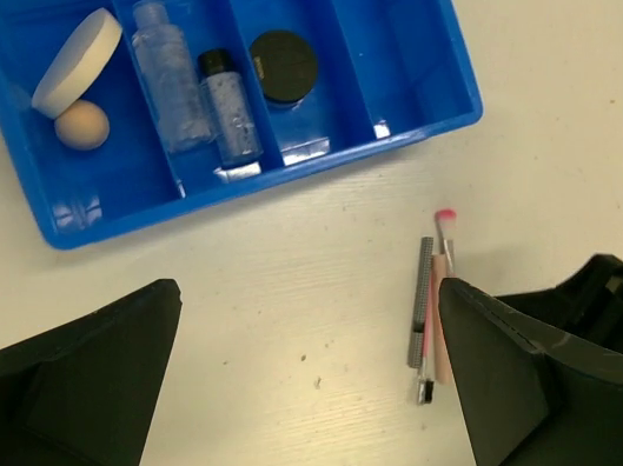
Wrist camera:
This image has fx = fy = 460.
Between the blue tray at pixel [462, 102] and the surface at [569, 132], the object deeper in the scene is the surface at [569, 132].
The photo places the sponge at pixel [83, 125] at a depth of 338 mm.
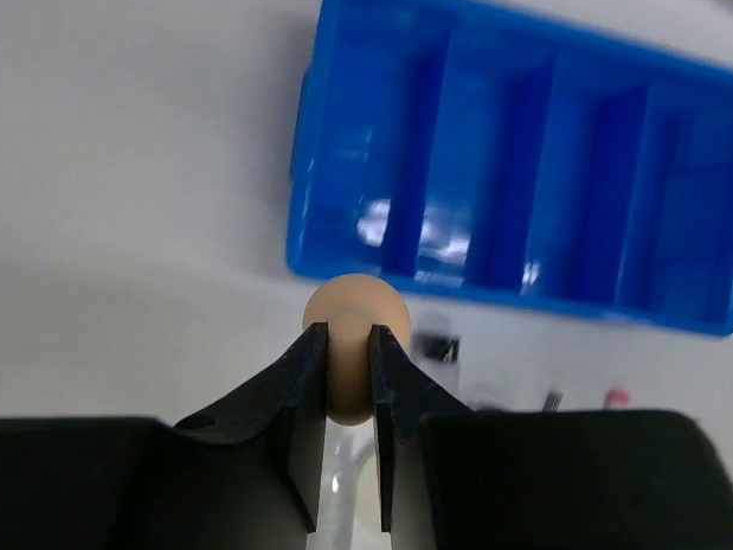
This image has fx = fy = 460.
Between the surface at [185, 363] and the tan sponge at pixel [357, 312], the object deeper in the scene is the surface at [185, 363].
The photo places the surface at [399, 311] at a depth of 155 mm.
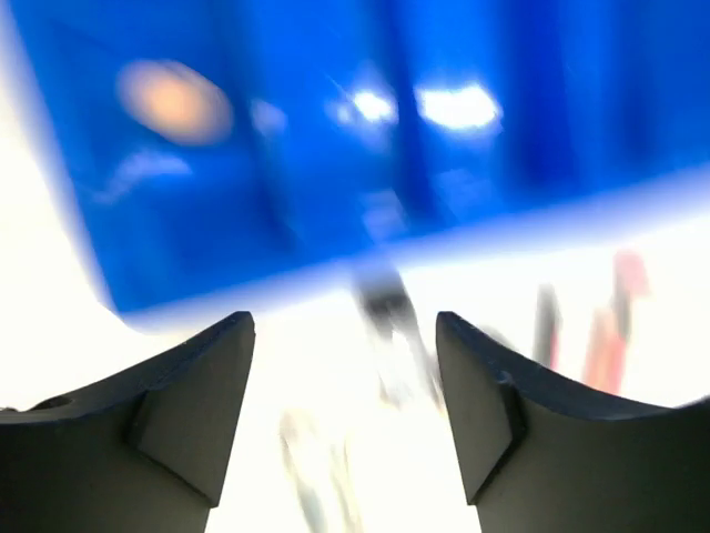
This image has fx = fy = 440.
Between the surface at [570, 114] and the blue tray at pixel [466, 167], the object deeper in the scene is the blue tray at pixel [466, 167].
The photo places the tan egg-shaped sponge at pixel [174, 100] at a depth of 249 mm.
